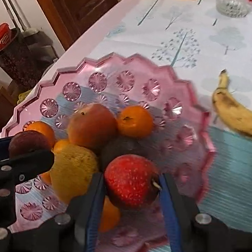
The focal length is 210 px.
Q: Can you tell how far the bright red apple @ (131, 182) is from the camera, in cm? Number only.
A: 11
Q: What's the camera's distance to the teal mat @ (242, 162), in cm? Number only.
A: 24
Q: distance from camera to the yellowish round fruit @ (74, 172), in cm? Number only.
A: 21
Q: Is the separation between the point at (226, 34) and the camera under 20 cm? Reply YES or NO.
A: NO
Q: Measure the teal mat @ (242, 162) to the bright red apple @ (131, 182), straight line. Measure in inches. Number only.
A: 8
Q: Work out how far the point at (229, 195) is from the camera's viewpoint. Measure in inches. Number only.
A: 9
